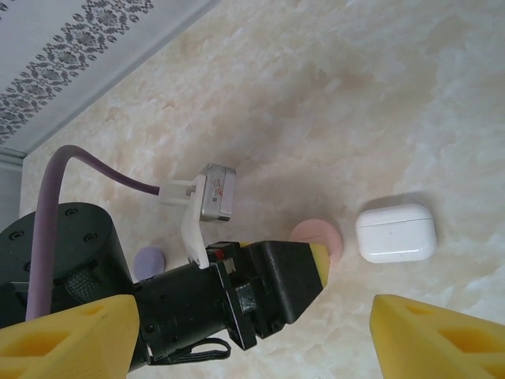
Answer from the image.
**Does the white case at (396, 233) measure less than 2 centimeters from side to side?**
No

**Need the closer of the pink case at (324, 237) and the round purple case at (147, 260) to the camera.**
The pink case

